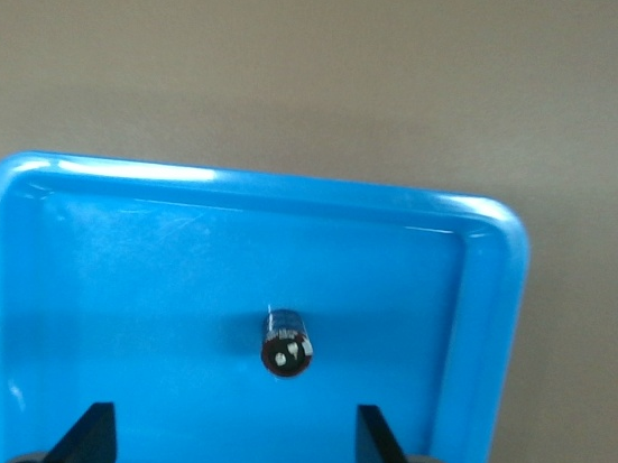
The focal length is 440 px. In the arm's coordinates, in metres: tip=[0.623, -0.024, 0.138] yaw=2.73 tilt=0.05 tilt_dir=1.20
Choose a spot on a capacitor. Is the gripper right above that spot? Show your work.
Capacitor: at (285, 342)
Going straight down, the gripper lands at: (247, 330)
Error right in the image: about 0.024 m
Error up in the image: about 0.006 m, ignoring height (the point only appears below the landing spot because of the viewpoint)
Image right, in the arm's axes = (cos(yaw), sin(yaw)) = (cos(2.73), sin(2.73)) = (-0.916, 0.400)
Image up, in the arm's axes = (-sin(yaw), cos(yaw)) = (-0.400, -0.916)
Move = error right * image right + error up * image up = 0.024 * (-0.916, 0.400) + 0.006 * (-0.400, -0.916) = (-0.024, 0.004) m
New position = tip + move = (0.623, -0.024) + (-0.024, 0.004) = (0.599, -0.020) m
Distance to move = sqrt((-0.024)^2 + 0.004^2) = 0.024 m
Lined up (within 0.02 m)? 0.024 >= 0.02, so no
